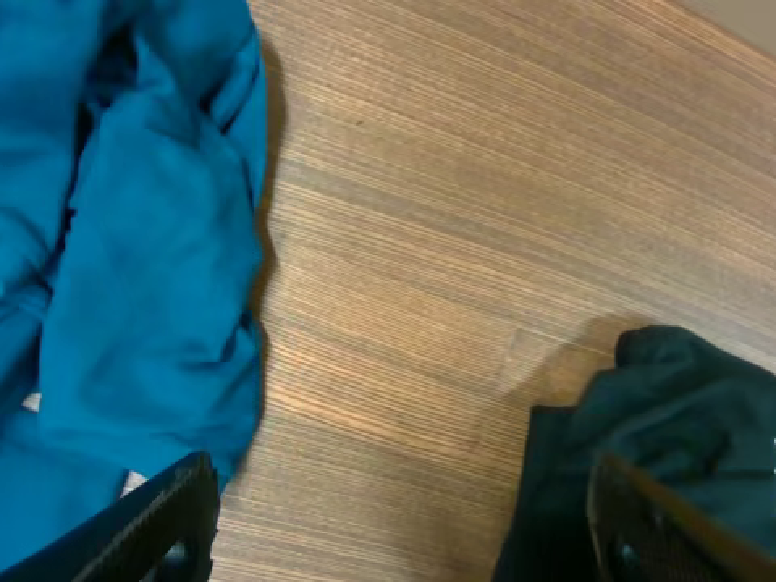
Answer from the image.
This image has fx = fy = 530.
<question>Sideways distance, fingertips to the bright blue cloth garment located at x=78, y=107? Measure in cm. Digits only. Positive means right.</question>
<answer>-15.6</answer>
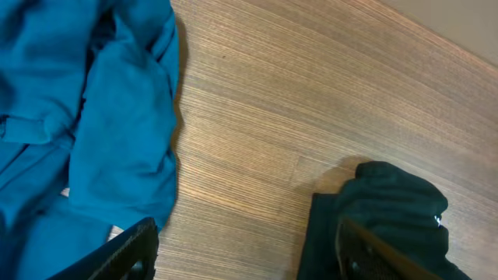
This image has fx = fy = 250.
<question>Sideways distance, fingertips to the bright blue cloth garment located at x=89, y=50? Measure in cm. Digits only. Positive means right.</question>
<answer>-16.0</answer>
